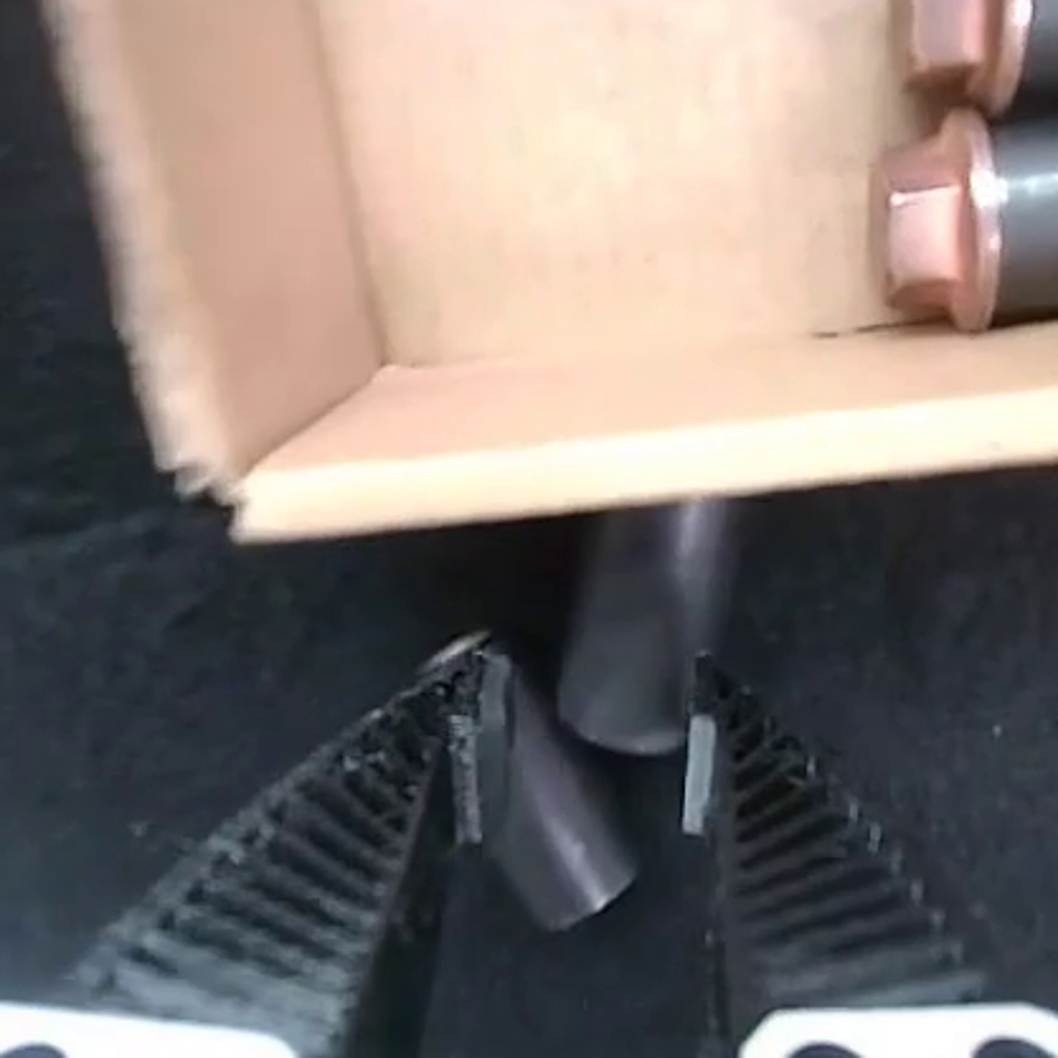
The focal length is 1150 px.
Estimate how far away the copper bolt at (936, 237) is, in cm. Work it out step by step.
Real size ≈ 2.0 cm
Edge pixels: (936, 135), (936, 315)
Size in the image = 315 - 135 = 180 px
Depth = focal length × real size / size in the image = 1150 × 2.0 / 180 = 12.8 cm
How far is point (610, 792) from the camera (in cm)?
15.5
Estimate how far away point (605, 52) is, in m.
0.135
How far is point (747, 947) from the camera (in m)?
0.089
